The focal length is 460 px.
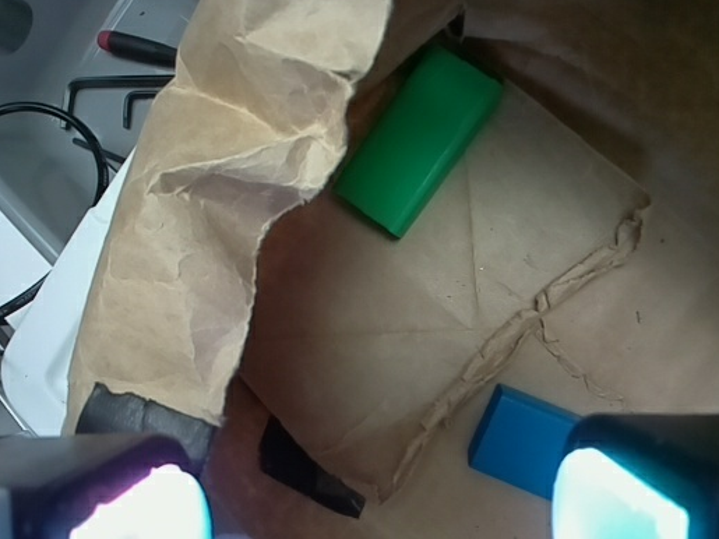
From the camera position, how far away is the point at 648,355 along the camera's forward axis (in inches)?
6.05

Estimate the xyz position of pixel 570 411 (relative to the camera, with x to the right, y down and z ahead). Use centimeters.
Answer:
(7.5, 5.0, 15.9)

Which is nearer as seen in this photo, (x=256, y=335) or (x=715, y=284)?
(x=715, y=284)

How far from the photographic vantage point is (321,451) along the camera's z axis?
0.17m

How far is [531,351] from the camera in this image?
0.534 ft

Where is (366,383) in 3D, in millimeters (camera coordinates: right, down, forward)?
(3, 42, 171)

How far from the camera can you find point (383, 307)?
17.5cm

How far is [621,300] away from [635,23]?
86 mm

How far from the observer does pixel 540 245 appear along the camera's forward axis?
0.16 m

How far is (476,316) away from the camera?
0.17 m

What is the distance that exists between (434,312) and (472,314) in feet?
0.04

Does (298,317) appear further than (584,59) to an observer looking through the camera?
Yes

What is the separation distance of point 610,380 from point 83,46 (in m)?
0.29

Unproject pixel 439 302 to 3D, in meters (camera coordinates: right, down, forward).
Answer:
(0.029, 0.012, 0.171)

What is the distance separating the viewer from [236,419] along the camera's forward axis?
17.5 centimetres

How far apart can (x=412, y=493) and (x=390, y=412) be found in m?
0.04

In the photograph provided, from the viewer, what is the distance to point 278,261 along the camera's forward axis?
18.6cm

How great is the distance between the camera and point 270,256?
18.6cm

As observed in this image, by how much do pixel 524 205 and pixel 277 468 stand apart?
133 millimetres

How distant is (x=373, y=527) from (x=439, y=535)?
25mm
